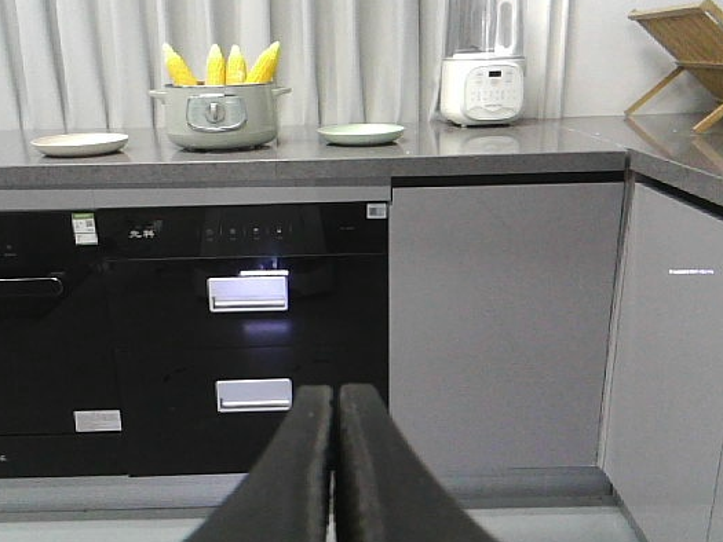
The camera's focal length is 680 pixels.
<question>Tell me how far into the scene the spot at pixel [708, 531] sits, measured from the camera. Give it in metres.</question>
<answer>1.099</answer>
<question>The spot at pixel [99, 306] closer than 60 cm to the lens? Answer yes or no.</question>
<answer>no</answer>
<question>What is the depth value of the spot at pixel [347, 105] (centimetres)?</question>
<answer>189.7</answer>
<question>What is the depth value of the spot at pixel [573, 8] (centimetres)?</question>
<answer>184.1</answer>
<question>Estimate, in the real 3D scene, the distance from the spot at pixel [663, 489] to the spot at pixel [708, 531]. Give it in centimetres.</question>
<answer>16.0</answer>
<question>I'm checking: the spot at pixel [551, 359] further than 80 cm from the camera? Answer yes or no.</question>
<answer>yes</answer>
